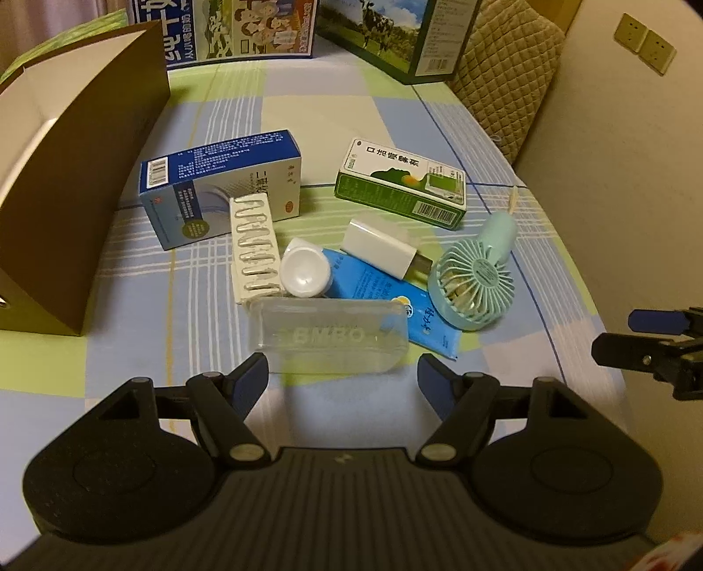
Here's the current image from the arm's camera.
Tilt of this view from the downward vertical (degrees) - 31°
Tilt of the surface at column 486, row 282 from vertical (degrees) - 80°
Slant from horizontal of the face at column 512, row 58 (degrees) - 82°
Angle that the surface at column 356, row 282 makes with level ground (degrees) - 19°
